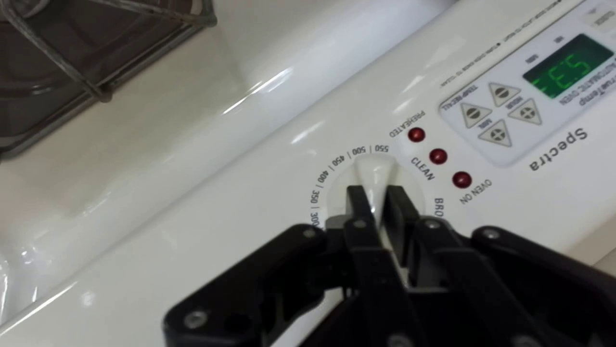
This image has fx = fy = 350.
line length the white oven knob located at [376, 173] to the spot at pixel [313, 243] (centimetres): 8
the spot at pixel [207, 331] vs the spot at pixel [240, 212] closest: spot at pixel [207, 331]
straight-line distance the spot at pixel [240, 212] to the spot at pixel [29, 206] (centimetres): 24
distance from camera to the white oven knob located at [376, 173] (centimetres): 19
